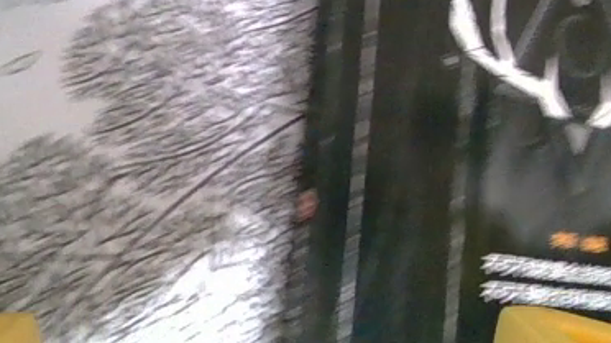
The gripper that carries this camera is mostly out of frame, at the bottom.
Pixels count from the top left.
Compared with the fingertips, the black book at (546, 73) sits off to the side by 7.1 centimeters to the right.
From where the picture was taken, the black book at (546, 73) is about 15.9 centimeters away.
